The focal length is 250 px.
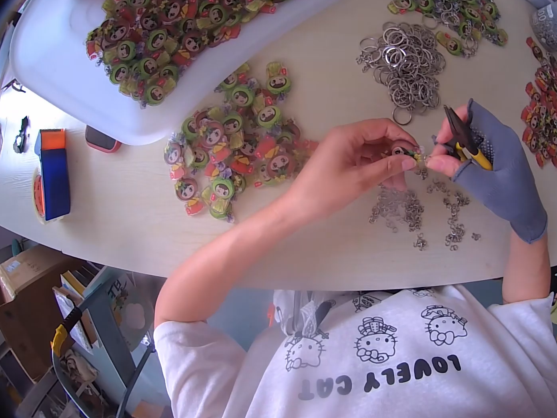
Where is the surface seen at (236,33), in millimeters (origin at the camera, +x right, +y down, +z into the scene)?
(-59, -197, 226)

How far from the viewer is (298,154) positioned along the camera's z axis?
25.2 cm

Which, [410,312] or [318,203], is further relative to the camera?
[410,312]

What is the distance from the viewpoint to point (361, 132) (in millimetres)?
181

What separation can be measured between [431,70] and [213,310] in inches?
15.35

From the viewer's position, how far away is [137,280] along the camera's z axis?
94.5 centimetres

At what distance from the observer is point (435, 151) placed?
0.571 feet

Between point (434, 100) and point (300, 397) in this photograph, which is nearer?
point (300, 397)

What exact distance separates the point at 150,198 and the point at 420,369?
360mm

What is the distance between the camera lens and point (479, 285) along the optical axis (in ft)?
0.88

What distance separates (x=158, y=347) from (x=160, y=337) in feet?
0.05

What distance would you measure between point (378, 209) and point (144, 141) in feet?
0.94

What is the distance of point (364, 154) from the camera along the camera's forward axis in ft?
0.71

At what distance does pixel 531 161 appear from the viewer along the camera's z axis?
0.708 feet

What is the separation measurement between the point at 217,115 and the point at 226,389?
0.29m

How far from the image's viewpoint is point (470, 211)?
0.24 meters

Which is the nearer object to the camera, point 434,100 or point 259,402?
point 259,402

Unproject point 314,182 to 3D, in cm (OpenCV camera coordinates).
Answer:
(2.8, -2.1, 19.5)

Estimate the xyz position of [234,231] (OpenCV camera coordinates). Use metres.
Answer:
(-0.042, 0.021, 0.228)

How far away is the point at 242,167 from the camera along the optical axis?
26.3 cm

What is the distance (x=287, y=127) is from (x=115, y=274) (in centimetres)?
99.1
